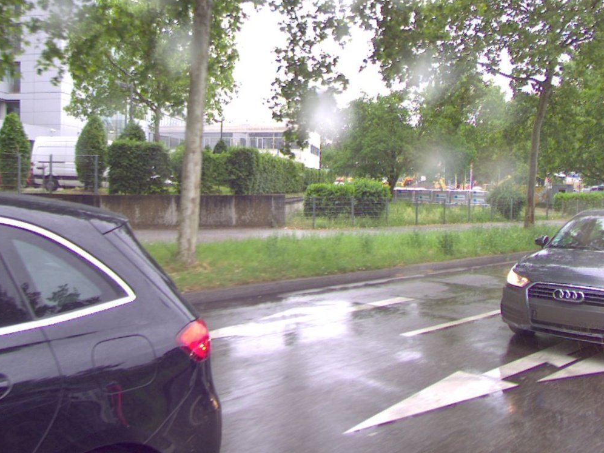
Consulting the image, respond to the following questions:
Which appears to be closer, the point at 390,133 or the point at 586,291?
the point at 586,291

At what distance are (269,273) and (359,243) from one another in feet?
16.5

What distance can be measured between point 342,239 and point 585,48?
12924 mm

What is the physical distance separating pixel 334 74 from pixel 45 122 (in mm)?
48370

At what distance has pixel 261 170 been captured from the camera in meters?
26.9

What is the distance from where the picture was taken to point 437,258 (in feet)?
44.6

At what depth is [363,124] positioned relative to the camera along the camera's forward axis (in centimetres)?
4306

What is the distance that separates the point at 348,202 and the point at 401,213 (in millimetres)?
4409

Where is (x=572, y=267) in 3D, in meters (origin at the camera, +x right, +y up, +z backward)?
(2.62, -0.37, -6.31)

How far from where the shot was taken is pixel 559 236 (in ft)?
24.5

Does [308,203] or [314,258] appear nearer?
[314,258]

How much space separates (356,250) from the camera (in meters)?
14.4

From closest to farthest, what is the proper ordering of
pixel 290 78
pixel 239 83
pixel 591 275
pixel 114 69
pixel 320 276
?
pixel 591 275, pixel 320 276, pixel 290 78, pixel 114 69, pixel 239 83

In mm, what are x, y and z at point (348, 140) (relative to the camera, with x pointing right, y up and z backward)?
(3170, 5806, -42828)

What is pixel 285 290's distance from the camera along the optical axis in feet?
32.0

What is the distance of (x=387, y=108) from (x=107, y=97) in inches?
737

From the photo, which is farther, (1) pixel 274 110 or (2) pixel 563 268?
(1) pixel 274 110

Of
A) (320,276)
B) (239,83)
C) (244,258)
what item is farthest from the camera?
(239,83)

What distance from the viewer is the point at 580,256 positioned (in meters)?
6.41

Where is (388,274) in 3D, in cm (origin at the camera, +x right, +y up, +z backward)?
(163, -88, -1198)

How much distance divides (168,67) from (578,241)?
1027 centimetres

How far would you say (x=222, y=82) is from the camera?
113 feet

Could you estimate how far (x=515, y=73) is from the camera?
71.1ft
